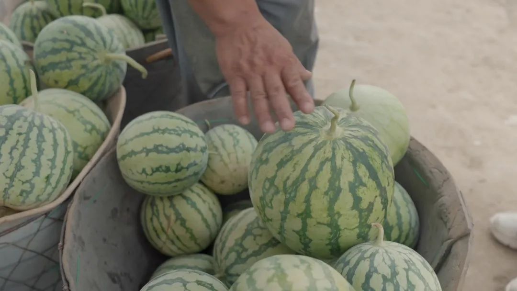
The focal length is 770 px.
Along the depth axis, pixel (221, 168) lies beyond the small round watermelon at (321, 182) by 0.29 m.
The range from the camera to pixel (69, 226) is 1.26 m.
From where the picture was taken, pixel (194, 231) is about 1.38 m away.
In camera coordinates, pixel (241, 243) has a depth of 1.28 m.
